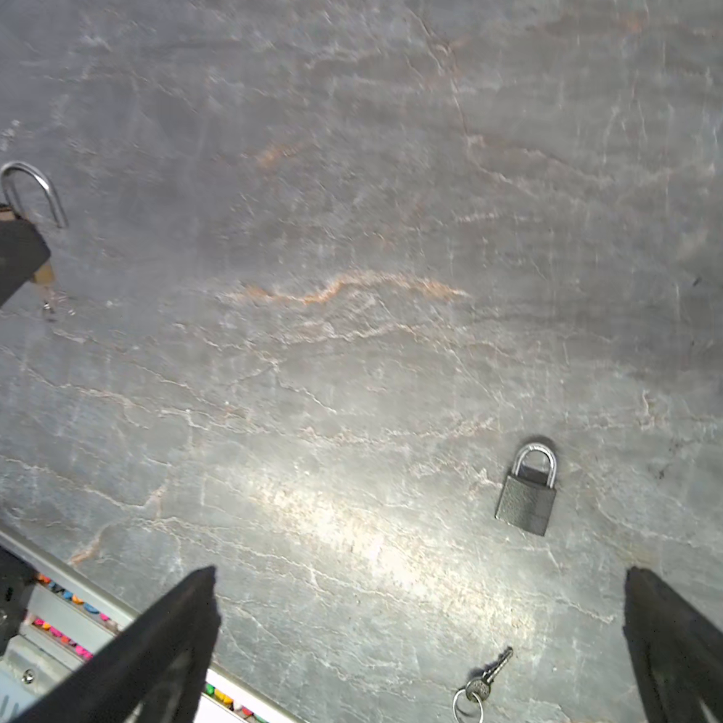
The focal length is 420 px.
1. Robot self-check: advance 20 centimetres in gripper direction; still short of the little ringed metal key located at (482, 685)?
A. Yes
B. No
B
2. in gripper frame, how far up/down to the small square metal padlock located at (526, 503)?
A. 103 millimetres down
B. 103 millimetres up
A
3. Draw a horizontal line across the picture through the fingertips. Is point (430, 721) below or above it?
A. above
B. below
B
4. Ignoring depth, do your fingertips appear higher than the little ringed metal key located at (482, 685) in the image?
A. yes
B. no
A
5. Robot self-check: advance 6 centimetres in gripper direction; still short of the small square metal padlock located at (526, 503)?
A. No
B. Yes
B
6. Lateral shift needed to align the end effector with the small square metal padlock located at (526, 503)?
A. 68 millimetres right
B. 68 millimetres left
A
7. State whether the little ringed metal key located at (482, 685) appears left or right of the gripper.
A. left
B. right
B
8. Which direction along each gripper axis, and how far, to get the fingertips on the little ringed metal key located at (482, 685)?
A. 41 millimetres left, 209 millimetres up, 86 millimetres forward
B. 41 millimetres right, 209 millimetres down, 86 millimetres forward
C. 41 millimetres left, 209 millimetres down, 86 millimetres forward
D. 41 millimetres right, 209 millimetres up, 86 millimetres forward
B
